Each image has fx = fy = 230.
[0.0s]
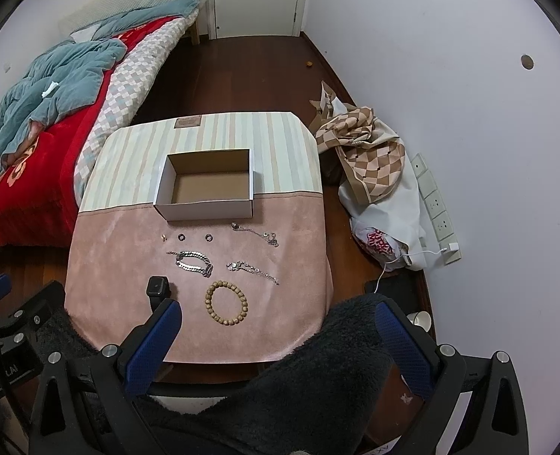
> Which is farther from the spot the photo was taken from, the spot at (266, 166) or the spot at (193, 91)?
spot at (193, 91)
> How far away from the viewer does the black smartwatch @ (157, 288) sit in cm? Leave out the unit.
33.8
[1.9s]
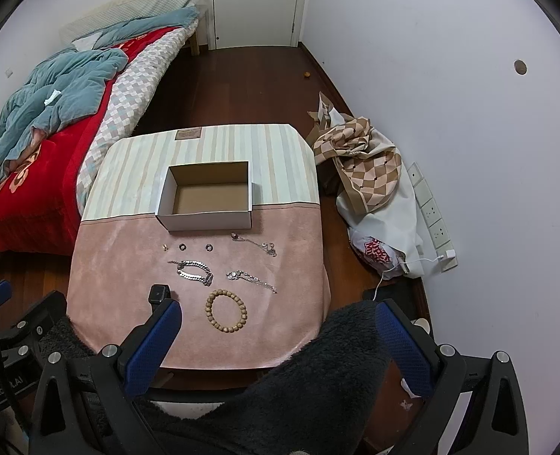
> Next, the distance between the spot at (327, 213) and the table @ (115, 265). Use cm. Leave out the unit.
85.8
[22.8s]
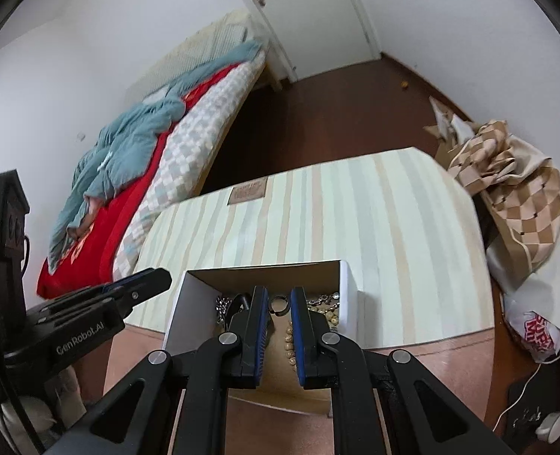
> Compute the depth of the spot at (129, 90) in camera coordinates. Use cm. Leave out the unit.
182.3
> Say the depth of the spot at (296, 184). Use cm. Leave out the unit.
35.7
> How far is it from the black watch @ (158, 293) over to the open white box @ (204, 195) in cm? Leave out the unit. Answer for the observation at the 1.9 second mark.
23.7
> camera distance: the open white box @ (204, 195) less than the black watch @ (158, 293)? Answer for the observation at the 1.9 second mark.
no
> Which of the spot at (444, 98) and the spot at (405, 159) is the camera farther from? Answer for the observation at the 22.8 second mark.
spot at (444, 98)
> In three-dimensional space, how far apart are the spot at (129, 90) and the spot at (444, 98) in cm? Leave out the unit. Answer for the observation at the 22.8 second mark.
285.9
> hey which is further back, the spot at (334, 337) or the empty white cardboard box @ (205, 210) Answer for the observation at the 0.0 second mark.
empty white cardboard box @ (205, 210)
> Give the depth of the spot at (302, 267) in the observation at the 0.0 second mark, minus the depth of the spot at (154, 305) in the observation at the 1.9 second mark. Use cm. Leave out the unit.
8.6
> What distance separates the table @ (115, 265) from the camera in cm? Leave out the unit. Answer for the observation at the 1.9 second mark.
40.2
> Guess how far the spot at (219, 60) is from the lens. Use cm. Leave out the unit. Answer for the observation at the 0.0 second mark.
149.5
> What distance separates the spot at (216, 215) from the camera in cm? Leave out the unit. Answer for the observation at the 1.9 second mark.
40.9
